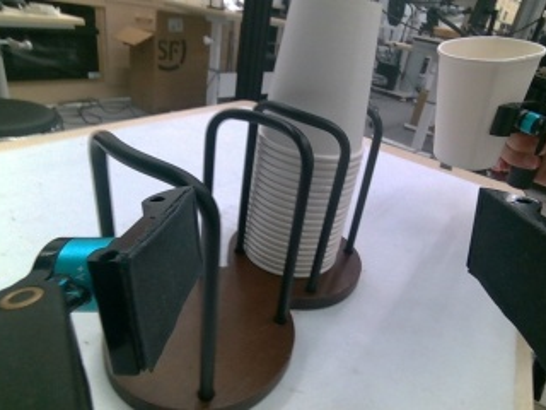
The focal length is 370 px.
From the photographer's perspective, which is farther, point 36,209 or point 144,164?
point 36,209

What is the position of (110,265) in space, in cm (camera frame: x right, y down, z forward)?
(-2.9, 1.1, 6.9)

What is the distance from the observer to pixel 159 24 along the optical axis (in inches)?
99.29

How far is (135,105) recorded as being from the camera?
296.3cm

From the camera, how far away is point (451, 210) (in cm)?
44.2

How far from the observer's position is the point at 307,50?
21.0 cm

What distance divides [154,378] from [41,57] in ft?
9.766

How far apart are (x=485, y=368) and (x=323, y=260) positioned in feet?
0.417

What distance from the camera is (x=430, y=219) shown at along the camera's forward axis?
411 mm

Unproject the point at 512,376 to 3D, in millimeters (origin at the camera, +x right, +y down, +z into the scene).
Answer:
(155, 111, 227)

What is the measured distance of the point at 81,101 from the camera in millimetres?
2839

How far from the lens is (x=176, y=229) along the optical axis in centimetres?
8.8

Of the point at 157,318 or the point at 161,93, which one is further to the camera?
the point at 161,93

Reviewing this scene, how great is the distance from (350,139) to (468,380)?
167mm

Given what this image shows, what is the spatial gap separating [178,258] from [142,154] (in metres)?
0.052

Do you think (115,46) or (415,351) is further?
(115,46)

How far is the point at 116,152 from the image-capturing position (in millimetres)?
132

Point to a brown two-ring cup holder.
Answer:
(231, 340)
